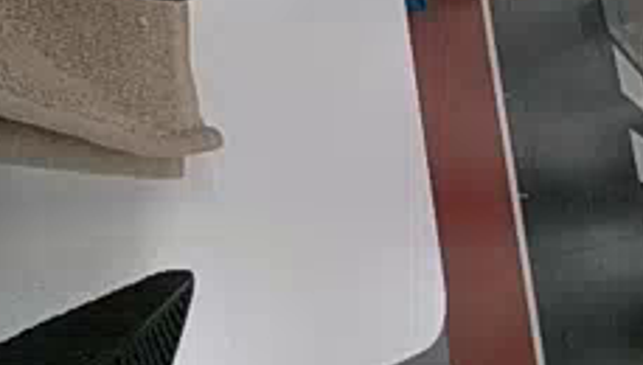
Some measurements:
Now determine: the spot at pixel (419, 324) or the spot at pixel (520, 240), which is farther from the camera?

The spot at pixel (520, 240)

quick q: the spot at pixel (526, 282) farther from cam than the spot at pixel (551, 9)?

No

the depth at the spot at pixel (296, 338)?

Approximately 0.34 m

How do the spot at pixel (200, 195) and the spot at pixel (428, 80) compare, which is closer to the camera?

The spot at pixel (200, 195)

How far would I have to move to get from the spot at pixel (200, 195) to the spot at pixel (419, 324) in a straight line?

Approximately 0.20 m

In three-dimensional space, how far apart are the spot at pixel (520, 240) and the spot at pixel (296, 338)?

Approximately 2.72 m

